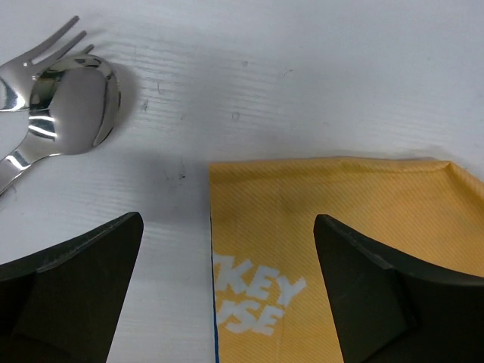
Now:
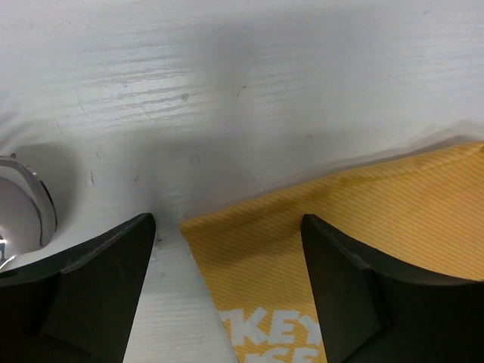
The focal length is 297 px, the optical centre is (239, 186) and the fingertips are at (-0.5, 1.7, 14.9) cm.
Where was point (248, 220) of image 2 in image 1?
[264, 177]
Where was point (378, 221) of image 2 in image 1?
[359, 208]
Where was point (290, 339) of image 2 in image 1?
[265, 295]
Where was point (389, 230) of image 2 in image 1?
[365, 217]
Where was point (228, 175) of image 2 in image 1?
[259, 135]
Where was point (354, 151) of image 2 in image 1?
[356, 145]
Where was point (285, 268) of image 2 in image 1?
[280, 228]
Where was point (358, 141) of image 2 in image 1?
[361, 138]
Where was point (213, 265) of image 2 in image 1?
[223, 210]
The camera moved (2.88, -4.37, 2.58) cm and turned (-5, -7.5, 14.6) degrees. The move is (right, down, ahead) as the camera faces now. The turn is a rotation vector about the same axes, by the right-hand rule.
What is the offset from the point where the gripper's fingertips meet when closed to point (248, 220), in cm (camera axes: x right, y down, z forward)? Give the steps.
Same point in image 1: (264, 177)
Lens distortion: small
Without the rotation = (264, 177) rotated by (5, 7.5, -14.6) degrees = (297, 140)
Parallax in y = 140 - 220 = -80 px
Pixels from centre = 140 - 186 = -46 px
Depth = (focal length · move down - pixels from centre · move ahead) / parallax = (297 · (-4.37) - (-46) · 2.58) / (-80) = (-1297.89 - (-118.68)) / (-80) = -1179.21 / (-80) = 14.7 cm
Right of the camera = (x - centre x) · depth / focal length = (248 - 239) · 14.7 / 297 = 0.4 cm
Down from the camera = (y - centre y) · depth / focal length = (220 - 186) · 14.7 / 297 = 1.7 cm
From the fingertips = (right, down, depth) - fingertips = (0.4, 1.7, 14.7) - (-0.5, 1.7, 14.9) = (0.9, 0.0, -0.2) cm
If I closed now, would that point be between the fingertips? yes
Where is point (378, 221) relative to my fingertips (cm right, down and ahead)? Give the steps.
Same point in image 1: (359, 208)
Lens distortion: small
Without the rotation = (359, 208) rotated by (5, 7.5, -14.6) degrees = (405, 145)
Parallax in y = 145 - 221 = -76 px
Pixels from centre = 145 - 186 = -41 px
Depth = (focal length · move down - pixels from centre · move ahead) / parallax = (297 · (-4.37) - (-41) · 2.58) / (-76) = (-1297.89 - (-105.78)) / (-76) = -1192.11 / (-76) = 15.7 cm
Right of the camera = (x - centre x) · depth / focal length = (378 - 239) · 15.7 / 297 = 7.3 cm
Down from the camera = (y - centre y) · depth / focal length = (221 - 186) · 15.7 / 297 = 1.9 cm
From the fingertips = (right, down, depth) - fingertips = (7.3, 1.9, 15.7) - (-0.5, 1.7, 14.9) = (7.8, 0.2, 0.8) cm
If I closed now, would that point be between the fingertips? no
